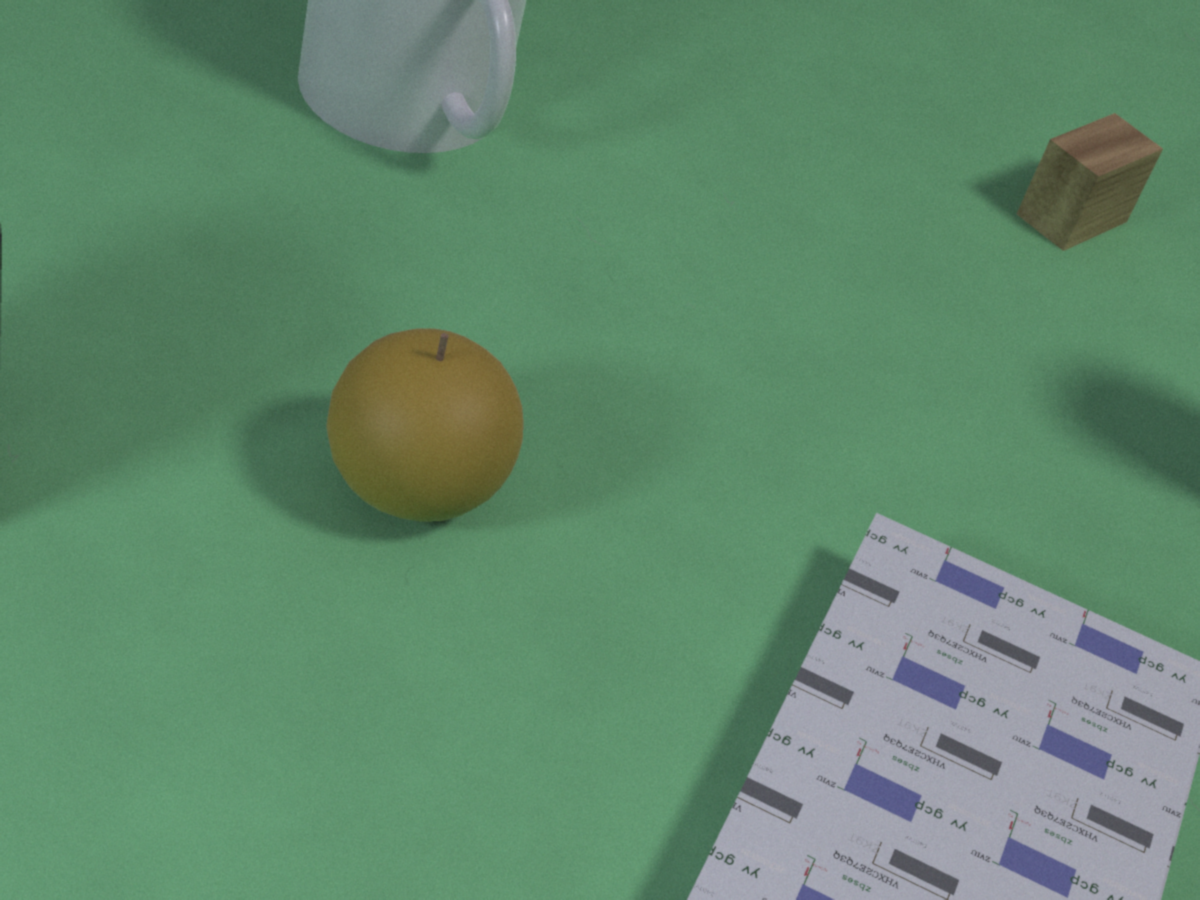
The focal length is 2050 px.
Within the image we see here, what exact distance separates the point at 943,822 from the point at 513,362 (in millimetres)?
247

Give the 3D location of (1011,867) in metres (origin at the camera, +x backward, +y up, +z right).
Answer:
(-0.616, -0.126, 0.124)

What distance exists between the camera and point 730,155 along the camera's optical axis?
35.21 inches

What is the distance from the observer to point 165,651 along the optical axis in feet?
2.09

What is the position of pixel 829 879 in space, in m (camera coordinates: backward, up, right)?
(-0.599, -0.126, 0.067)

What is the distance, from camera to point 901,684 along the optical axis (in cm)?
66.0

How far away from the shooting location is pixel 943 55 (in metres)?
0.99

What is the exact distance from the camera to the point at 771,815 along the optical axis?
2.005ft

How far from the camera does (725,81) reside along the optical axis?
0.94 m

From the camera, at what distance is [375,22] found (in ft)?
2.64

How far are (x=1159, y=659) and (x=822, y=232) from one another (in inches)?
10.14

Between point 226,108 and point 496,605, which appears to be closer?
point 496,605

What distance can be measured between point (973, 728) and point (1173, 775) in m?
0.07

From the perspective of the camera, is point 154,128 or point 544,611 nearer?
point 544,611

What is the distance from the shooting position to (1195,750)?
2.188ft

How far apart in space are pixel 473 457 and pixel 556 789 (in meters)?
0.11

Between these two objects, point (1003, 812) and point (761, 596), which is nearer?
point (1003, 812)

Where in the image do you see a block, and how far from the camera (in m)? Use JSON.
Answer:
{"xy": [1089, 181], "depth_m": 0.873}
